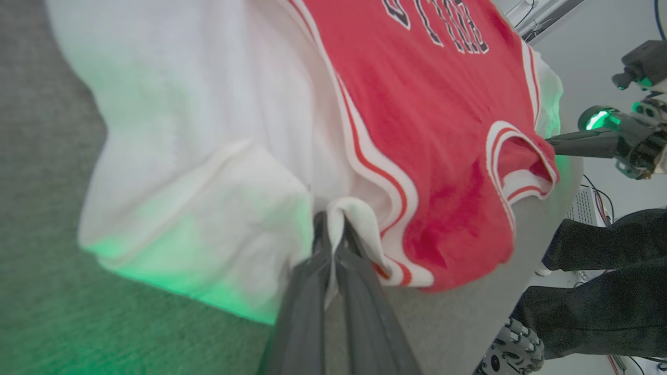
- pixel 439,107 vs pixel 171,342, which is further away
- pixel 439,107
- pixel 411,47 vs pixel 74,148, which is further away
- pixel 411,47
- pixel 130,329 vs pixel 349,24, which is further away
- pixel 349,24
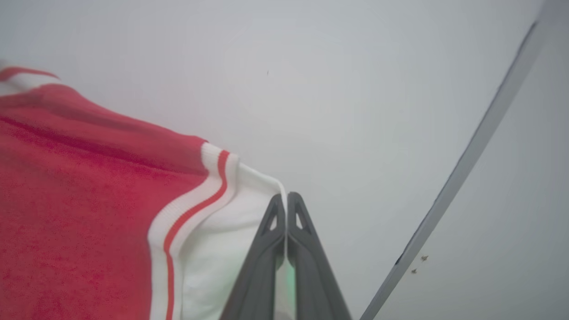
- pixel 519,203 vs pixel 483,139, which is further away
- pixel 519,203
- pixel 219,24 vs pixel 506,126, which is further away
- pixel 506,126
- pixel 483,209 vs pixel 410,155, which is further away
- pixel 483,209
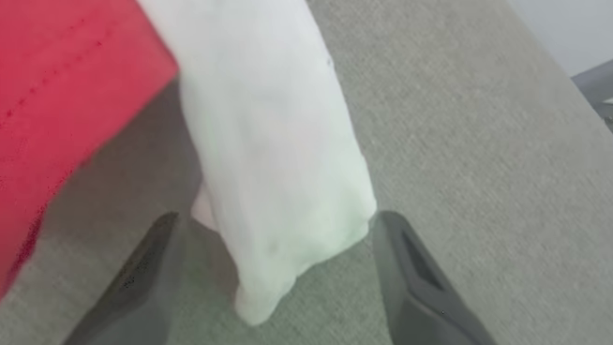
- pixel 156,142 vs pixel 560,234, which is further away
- pixel 560,234
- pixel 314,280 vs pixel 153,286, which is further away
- pixel 314,280
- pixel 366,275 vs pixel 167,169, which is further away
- pixel 366,275
